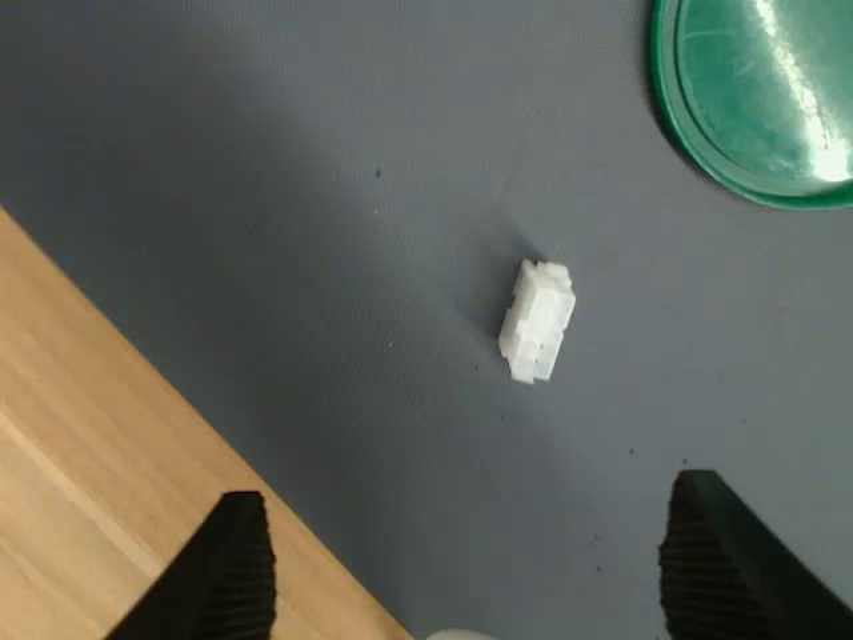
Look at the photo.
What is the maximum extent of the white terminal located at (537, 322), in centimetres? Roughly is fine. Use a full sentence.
Judging from the image, the white terminal located at (537, 322) is about 3 cm long.

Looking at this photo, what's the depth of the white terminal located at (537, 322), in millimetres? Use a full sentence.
The camera sees the white terminal located at (537, 322) at a depth of 197 mm.

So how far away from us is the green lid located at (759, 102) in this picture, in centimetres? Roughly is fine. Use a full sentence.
Looking through the camera, the green lid located at (759, 102) is about 20 cm away.

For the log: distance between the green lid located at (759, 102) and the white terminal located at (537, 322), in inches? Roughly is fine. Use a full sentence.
Between the green lid located at (759, 102) and the white terminal located at (537, 322), the distance is 3 in.

